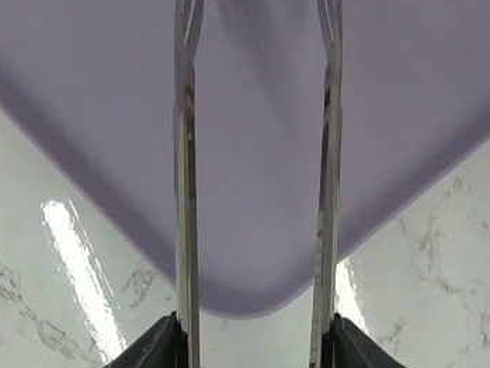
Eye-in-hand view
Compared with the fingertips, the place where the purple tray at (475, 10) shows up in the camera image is higher.
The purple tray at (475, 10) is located 6.4 in from the end effector's fingertips.
